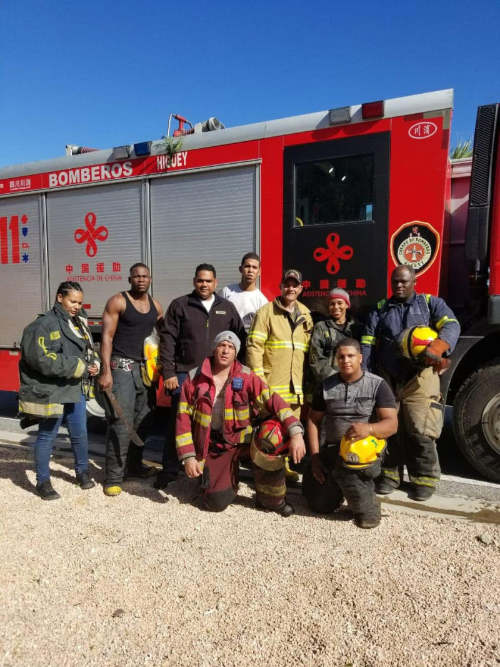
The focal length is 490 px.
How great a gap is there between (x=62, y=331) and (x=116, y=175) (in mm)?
2124

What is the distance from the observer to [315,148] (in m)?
4.16

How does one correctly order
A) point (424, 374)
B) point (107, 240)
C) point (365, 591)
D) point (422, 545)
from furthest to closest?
1. point (107, 240)
2. point (424, 374)
3. point (422, 545)
4. point (365, 591)

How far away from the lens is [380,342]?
3715mm

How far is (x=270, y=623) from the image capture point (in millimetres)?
2236

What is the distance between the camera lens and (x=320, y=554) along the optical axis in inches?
112

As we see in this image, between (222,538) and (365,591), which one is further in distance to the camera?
(222,538)

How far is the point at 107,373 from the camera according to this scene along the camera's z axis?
3.93m

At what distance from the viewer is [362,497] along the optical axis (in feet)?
10.5

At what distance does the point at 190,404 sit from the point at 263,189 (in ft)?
6.76

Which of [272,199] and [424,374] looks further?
[272,199]

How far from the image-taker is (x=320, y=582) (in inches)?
101

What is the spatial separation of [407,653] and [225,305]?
2604 millimetres

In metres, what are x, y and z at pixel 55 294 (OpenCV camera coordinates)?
(-2.22, -0.45, 5.64)

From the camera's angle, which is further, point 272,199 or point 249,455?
point 272,199

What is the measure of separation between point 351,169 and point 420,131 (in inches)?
22.9

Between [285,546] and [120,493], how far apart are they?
58.2 inches

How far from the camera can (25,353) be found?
3555 millimetres

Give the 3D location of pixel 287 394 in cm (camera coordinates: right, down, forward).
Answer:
(29, 48, 387)

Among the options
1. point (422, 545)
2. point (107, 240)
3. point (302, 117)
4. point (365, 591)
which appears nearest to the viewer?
point (365, 591)

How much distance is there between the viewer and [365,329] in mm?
3760

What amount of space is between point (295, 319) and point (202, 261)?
51.6 inches

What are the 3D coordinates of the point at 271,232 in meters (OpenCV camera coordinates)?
(0.19, -0.90, 4.38)
